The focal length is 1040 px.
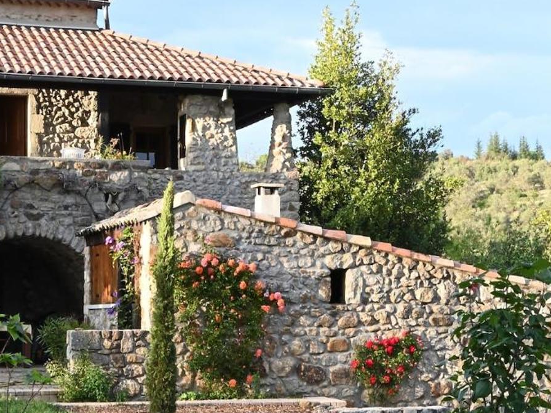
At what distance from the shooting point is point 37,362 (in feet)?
59.3

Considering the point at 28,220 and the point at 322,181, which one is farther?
the point at 322,181

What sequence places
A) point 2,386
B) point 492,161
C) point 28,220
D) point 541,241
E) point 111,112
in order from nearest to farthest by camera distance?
point 2,386, point 28,220, point 111,112, point 541,241, point 492,161

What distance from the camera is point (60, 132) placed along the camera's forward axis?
65.8 feet

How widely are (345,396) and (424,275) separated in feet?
7.00

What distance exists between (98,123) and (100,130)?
0.70 ft

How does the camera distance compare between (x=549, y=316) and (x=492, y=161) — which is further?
(x=492, y=161)

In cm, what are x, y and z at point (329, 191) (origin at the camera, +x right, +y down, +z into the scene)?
(116, -32, 2277)

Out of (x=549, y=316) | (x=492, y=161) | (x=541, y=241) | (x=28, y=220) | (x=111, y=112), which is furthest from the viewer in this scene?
(x=492, y=161)

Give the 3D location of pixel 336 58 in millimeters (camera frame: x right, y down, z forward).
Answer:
(1322, -3290, 23686)

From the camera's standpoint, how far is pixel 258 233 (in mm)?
14636

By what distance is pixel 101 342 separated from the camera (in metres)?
13.5

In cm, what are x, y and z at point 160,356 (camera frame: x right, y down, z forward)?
(-127, 165, 1129)

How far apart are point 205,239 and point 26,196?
491 centimetres

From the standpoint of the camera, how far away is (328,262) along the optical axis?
1492cm

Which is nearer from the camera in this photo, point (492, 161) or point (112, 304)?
point (112, 304)

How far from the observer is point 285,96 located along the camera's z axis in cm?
2075

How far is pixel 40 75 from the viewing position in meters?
18.7

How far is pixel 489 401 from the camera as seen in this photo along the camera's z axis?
471cm

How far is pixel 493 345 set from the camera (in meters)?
3.56

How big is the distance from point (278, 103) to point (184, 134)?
6.70ft

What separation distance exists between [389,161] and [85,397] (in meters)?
11.7

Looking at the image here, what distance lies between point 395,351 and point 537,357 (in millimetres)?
11237
